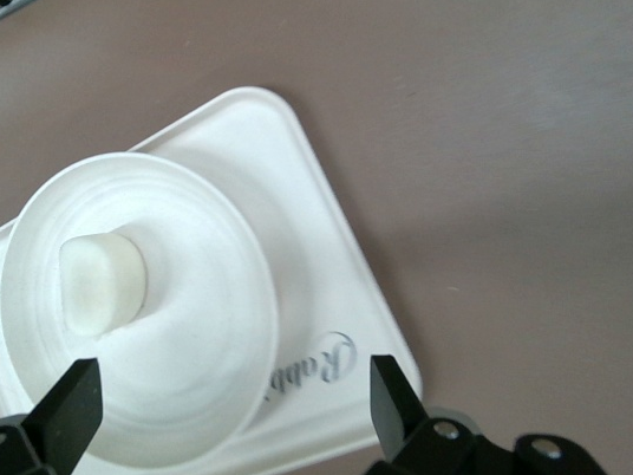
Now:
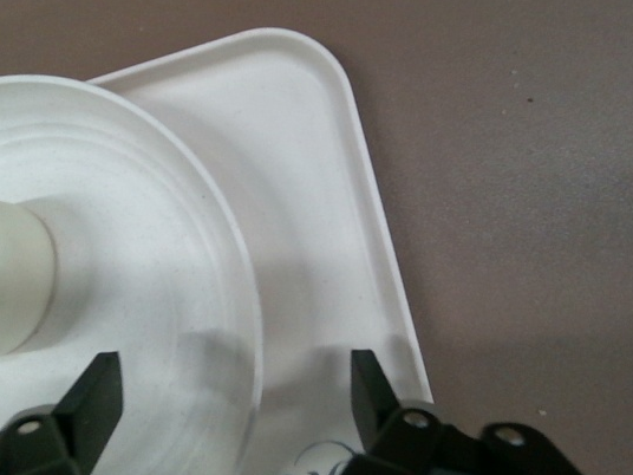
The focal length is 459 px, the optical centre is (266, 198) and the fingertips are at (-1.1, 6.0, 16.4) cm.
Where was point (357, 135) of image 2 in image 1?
[305, 145]
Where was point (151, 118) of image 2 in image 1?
[178, 166]
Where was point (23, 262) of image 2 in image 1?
[126, 266]
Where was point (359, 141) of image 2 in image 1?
[307, 149]
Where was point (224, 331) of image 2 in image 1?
[253, 281]
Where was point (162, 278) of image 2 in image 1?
[209, 257]
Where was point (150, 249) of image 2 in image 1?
[197, 242]
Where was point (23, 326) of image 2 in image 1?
[135, 303]
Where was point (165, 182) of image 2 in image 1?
[197, 199]
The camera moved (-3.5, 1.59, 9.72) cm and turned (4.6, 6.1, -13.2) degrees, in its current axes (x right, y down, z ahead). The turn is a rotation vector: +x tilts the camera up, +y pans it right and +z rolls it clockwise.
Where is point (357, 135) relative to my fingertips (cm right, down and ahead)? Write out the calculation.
Match in image 1: (305, 145)
Lens distortion: small
Corrected for the turn = (305, 145) rotated by (-4.6, -6.1, 13.2) degrees = (263, 187)
Disparity in x = 263 - 357 = -94 px
Pixels from centre = 263 - 266 = -3 px
Depth = (focal length * move right - pixels from centre * move ahead) / disparity = (459 * (-3.5) - (-3) * 9.72) / (-94) = (-1606.5 - (-29.16)) / (-94) = -1577.34 / (-94) = 16.8 cm
Right of the camera = (x - centre x) * depth / focal length = (357 - 266) * 16.8 / 459 = 3.3 cm
Down from the camera = (y - centre y) * depth / focal length = (135 - 198) * 16.8 / 459 = -2.3 cm
From the fingertips = (right, down, depth) - fingertips = (3.3, -2.3, 16.8) - (-1.1, 6.0, 16.4) = (4.4, -8.3, 0.4) cm
Between the fingers? no
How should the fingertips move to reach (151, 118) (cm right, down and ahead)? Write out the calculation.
Match in image 1: (178, 166)
Lens distortion: small
Corrected for the turn = (178, 166) rotated by (-4.6, -6.1, 13.2) degrees = (133, 177)
Disparity in y = 177 - 118 = 59 px
Pixels from centre = 177 - 198 = -21 px
Depth = (focal length * move down - pixels from centre * move ahead) / disparity = (459 * 1.59 - (-21) * 9.72) / 59 = (729.81 - (-204.12)) / 59 = 933.93 / 59 = 15.8 cm
Right of the camera = (x - centre x) * depth / focal length = (151 - 266) * 15.8 / 459 = -4.0 cm
Down from the camera = (y - centre y) * depth / focal length = (118 - 198) * 15.8 / 459 = -2.8 cm
From the fingertips = (right, down, depth) - fingertips = (-4.0, -2.8, 15.8) - (-1.1, 6.0, 16.4) = (-2.9, -8.8, -0.6) cm
Between the fingers? no
